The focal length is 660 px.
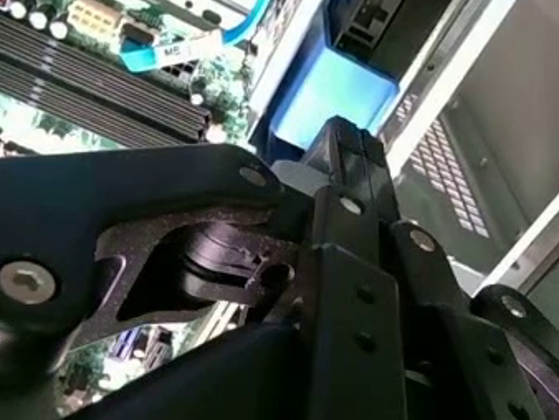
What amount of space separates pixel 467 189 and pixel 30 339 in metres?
0.193

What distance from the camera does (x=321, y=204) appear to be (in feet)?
0.394

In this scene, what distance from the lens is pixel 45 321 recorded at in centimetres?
7.0

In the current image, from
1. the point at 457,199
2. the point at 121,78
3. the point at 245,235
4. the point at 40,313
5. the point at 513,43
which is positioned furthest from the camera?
the point at 121,78

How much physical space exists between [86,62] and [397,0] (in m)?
0.186

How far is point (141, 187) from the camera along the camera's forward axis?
0.097m

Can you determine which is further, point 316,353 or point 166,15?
point 166,15

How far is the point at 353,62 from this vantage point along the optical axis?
0.155 m

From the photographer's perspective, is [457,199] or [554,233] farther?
[457,199]

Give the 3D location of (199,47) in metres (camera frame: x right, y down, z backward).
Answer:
(-0.030, -0.061, -0.246)

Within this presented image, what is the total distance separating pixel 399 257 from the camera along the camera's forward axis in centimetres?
11.8

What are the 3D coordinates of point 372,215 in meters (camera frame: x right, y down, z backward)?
(0.018, 0.001, -0.125)

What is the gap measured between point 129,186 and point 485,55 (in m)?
0.243

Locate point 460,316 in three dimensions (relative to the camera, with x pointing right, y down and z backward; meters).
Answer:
(0.028, 0.016, -0.099)

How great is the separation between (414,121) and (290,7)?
4.6cm

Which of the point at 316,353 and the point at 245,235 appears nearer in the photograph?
the point at 316,353

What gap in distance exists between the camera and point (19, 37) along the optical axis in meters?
0.290

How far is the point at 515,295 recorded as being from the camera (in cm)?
12.5

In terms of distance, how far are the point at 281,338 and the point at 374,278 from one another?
0.060ft

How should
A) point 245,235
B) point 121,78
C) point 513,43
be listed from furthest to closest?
point 121,78, point 513,43, point 245,235

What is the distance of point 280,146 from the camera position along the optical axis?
17.3cm

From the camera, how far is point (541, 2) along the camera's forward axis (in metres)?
0.265

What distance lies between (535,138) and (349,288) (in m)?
0.164
